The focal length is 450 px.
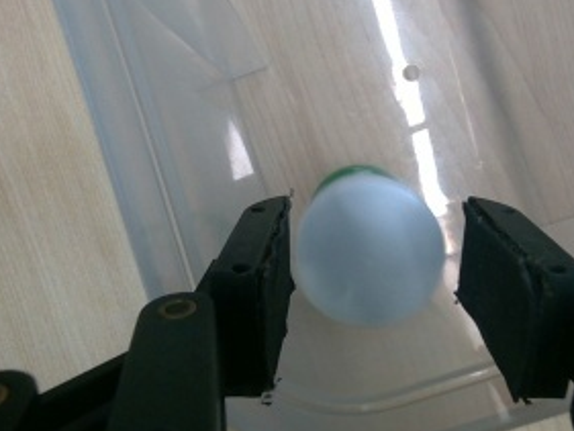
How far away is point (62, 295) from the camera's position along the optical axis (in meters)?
0.191

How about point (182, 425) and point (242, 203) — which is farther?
point (242, 203)

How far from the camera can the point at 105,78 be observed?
18.1 centimetres

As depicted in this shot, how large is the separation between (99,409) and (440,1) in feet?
0.554

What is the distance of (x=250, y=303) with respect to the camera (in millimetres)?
74

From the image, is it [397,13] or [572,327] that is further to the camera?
[397,13]

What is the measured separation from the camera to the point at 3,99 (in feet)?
0.614

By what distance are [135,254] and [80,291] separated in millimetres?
27

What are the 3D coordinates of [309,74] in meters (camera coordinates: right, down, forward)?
(0.009, -0.055, 0.171)

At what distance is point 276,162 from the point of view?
17.6cm

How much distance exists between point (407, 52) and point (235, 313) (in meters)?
0.132

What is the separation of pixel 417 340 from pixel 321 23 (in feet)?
0.428

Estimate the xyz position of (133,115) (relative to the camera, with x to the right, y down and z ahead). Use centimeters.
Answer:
(-5.9, -4.0, 18.1)

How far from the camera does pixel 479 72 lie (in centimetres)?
16.3

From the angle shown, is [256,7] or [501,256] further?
[256,7]

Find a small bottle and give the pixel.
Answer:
[370, 252]

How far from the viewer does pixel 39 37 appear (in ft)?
0.601

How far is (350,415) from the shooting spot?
7.10 inches
